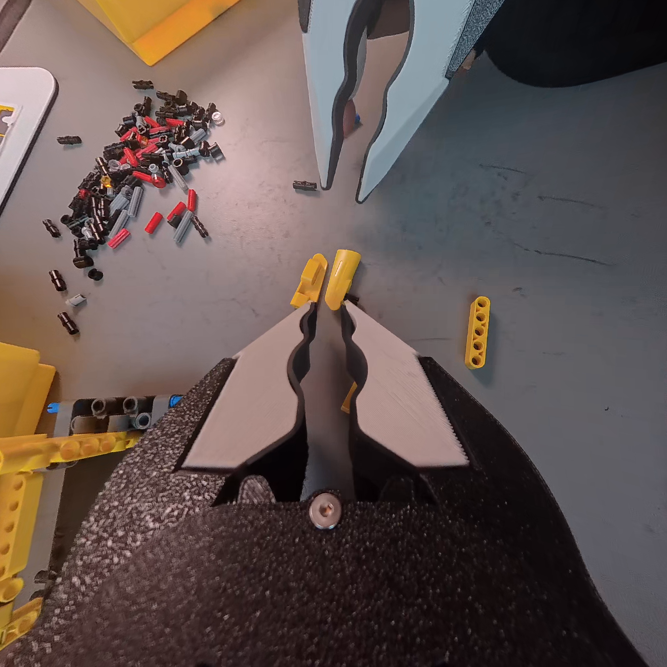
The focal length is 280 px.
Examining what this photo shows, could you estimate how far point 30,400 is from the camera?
0.162 m

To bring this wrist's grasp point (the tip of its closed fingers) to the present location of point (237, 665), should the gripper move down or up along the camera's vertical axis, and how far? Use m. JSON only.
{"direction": "down", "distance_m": 0.058}

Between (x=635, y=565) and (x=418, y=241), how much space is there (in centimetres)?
18.6

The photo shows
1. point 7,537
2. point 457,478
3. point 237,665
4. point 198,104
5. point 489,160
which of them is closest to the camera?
point 237,665

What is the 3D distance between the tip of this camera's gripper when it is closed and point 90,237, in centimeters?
18.4

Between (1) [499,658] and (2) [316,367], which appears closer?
(1) [499,658]

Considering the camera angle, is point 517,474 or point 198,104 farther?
point 198,104

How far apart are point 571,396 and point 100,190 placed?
33.0cm

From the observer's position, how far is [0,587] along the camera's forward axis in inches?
4.44

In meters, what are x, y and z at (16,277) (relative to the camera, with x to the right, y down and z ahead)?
(-0.227, -0.040, 0.200)

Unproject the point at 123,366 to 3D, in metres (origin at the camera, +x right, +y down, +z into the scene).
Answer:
(-0.131, 0.021, 0.175)

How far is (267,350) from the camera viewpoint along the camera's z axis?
0.329 feet

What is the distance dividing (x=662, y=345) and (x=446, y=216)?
0.130 metres

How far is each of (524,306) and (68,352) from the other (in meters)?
0.281

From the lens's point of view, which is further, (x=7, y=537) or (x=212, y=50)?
(x=212, y=50)

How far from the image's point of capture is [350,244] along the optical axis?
17.9 cm

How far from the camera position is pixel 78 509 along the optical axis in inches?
5.22

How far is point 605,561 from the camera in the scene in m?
0.126

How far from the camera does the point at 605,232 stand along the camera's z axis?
0.531 ft

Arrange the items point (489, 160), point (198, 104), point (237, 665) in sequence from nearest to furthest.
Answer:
1. point (237, 665)
2. point (489, 160)
3. point (198, 104)

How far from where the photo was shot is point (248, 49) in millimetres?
231

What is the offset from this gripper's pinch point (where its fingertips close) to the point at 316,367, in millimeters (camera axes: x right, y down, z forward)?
(-10, 34, 10)

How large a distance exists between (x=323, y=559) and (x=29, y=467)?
0.348ft

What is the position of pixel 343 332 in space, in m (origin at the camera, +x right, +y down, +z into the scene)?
(0.005, 0.000, 0.136)

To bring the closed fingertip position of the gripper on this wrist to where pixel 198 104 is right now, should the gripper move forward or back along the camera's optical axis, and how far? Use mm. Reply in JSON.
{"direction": "forward", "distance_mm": 70}

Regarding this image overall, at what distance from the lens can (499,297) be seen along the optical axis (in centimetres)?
16.0

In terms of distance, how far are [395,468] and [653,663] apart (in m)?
0.165
